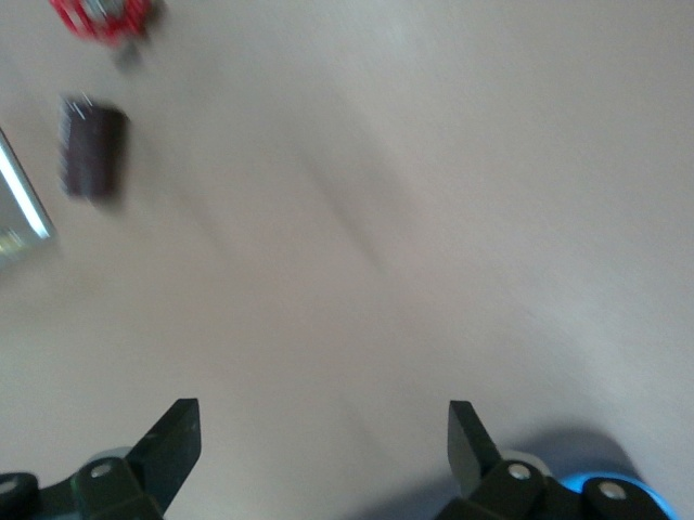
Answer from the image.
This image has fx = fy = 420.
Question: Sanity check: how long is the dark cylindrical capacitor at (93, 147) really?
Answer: 63mm

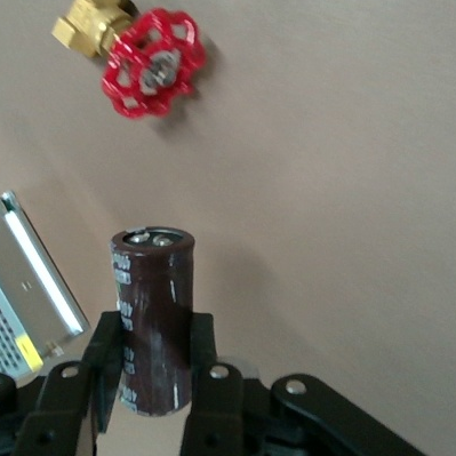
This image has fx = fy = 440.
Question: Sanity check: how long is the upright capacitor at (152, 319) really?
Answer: 66mm

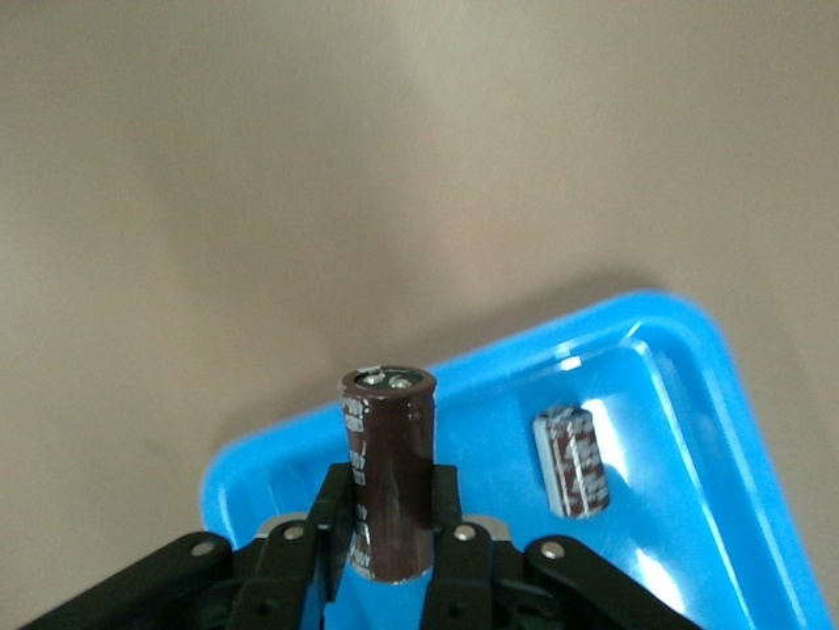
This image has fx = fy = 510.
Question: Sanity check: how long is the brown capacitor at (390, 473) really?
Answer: 65mm

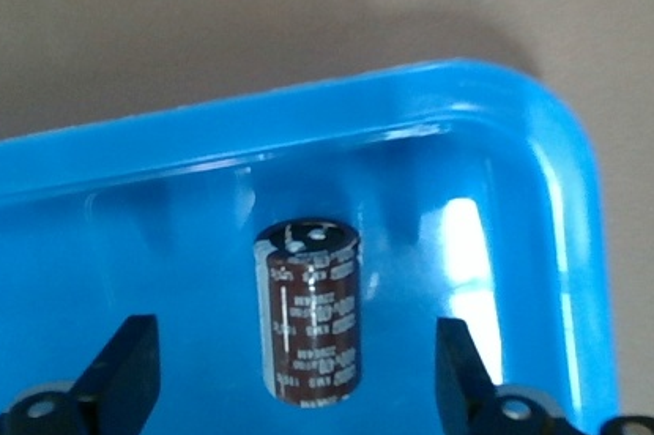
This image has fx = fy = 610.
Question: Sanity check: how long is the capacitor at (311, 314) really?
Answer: 52mm

